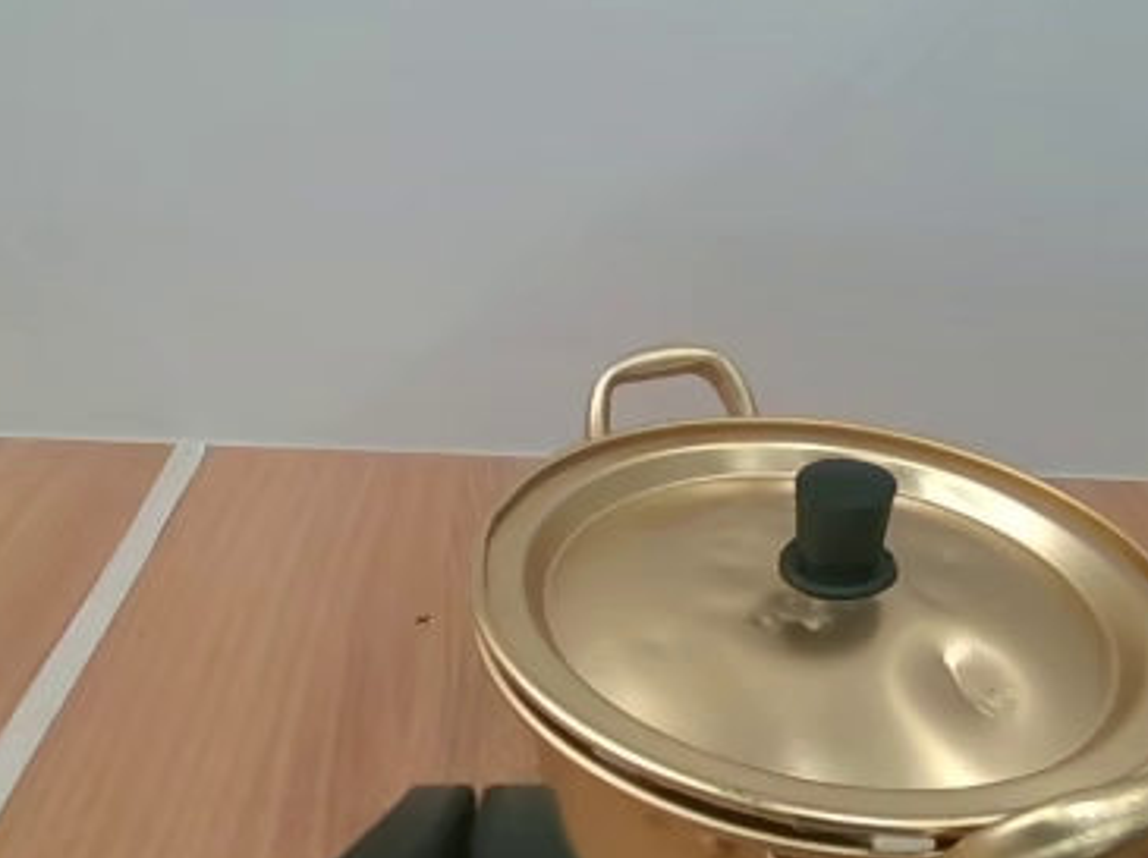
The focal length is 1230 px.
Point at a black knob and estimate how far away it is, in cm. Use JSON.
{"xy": [838, 526], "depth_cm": 27.1}
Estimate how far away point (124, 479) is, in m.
0.46
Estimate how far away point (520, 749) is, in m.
0.34
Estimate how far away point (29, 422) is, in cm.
48.5
